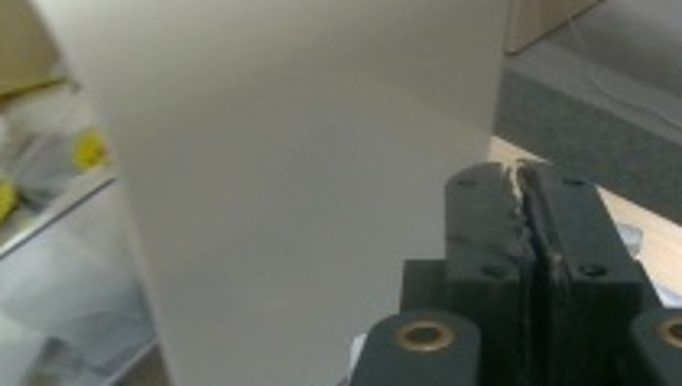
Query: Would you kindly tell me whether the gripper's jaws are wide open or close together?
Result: The gripper's jaws are close together, with only a narrow gap between them.
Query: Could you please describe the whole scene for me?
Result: A dark gripper with two jaws reaches in from the lower right, in front of a large, plain, pale grey panel-like surface. On the left there is a blurry jumble of whitish and grey material with some yellow patches. On the right, a strip of light wood-coloured surface and a darker grey area can be seen behind the gripper.
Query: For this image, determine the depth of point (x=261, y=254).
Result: Around 21.0cm.
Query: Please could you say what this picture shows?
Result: It shows a close view of a dark robotic gripper in front of a large, plain, pale surface, with a cluttered background.
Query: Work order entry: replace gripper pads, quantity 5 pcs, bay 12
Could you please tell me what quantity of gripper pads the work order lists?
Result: 5 pcs
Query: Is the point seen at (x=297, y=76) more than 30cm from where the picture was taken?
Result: No.
